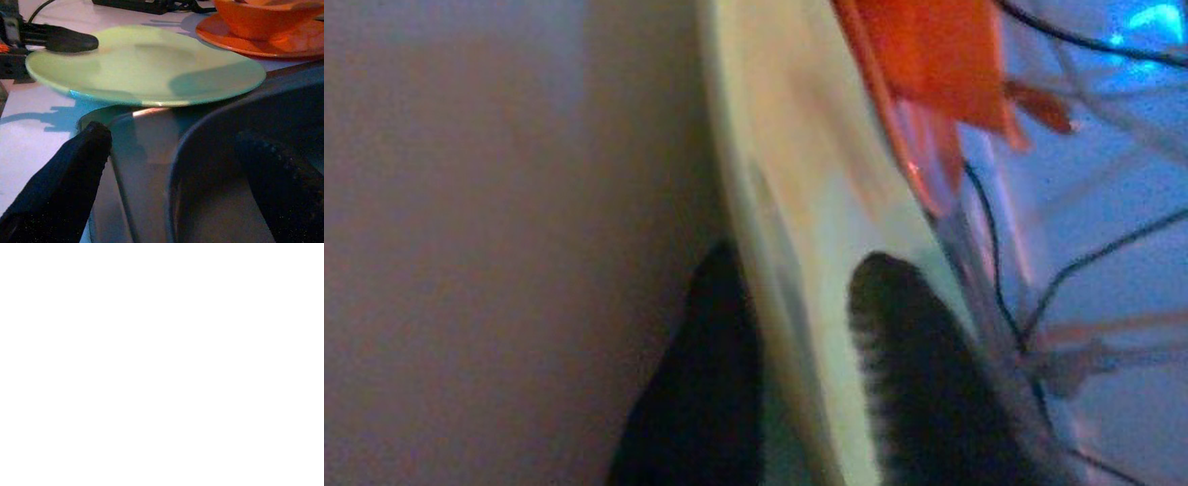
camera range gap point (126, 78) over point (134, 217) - 9.8 centimetres
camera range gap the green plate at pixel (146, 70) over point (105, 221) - 11.8 centimetres
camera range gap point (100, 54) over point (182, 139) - 7.9 centimetres
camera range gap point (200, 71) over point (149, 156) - 8.2 centimetres
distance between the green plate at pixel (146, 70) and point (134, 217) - 15.8 centimetres
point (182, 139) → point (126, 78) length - 9.2 centimetres
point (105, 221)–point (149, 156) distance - 5.2 centimetres
